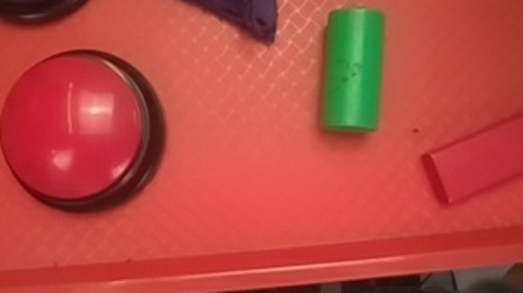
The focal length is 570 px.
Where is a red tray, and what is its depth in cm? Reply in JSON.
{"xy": [239, 227], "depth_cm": 30.4}
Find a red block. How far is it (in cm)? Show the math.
Position in the image: (508, 146)
Edge pixels: (500, 124), (522, 174)
Size in the image = sqrt((522 - 500)**2 + (174 - 124)**2) = 55 px
Real size ~ 2.9 cm
Distance from the camera = focal length * real size / size in the image = 570 * 2.9 / 55 = 30.1 cm
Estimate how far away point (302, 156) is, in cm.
30.8
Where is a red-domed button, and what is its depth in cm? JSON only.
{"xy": [78, 127], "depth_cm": 27.5}
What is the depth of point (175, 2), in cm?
31.2
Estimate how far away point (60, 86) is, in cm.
27.7
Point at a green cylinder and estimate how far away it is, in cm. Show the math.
Position in the image: (354, 69)
Edge pixels: (350, 130), (357, 9)
Size in the image = sqrt((357 - 350)**2 + (130 - 9)**2) = 121 px
Real size ~ 6.2 cm
Distance from the camera = focal length * real size / size in the image = 570 * 6.2 / 121 = 29.2 cm
